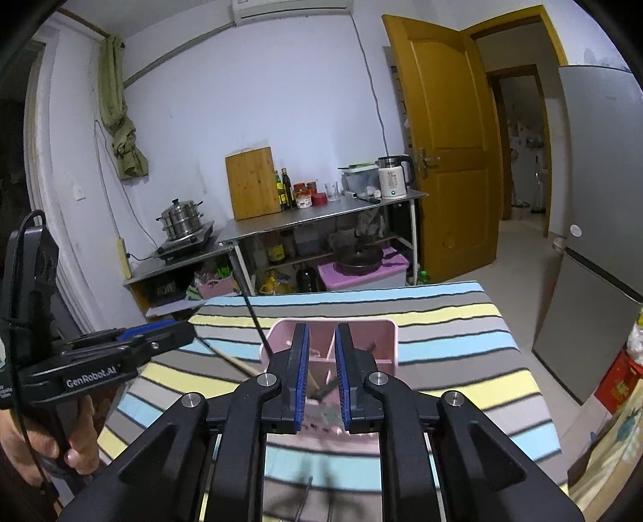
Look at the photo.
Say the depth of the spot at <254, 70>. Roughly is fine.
Somewhere near 121 cm.
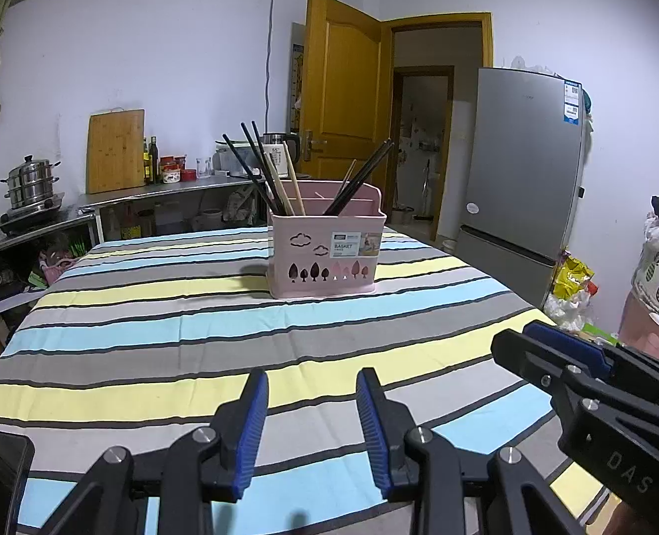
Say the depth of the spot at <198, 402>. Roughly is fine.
Somewhere near 21 cm.
